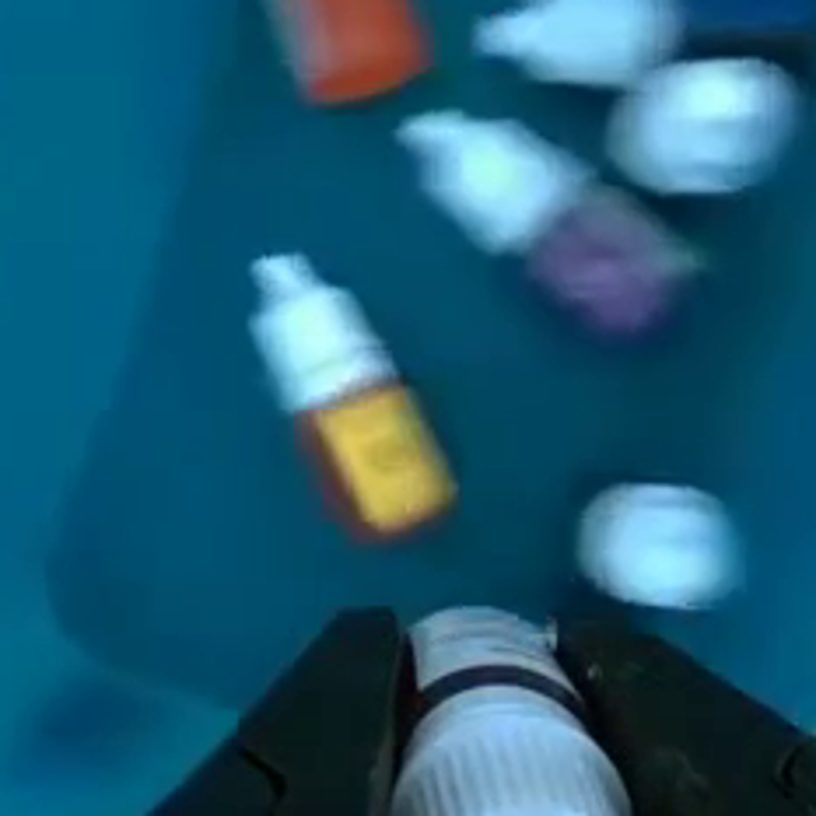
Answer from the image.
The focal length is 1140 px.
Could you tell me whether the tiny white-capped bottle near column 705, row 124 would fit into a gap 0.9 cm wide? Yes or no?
no
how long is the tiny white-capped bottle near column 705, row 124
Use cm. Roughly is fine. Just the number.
3
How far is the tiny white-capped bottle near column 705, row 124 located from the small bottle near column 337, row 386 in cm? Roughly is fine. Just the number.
7
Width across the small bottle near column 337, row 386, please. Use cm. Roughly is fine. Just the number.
2
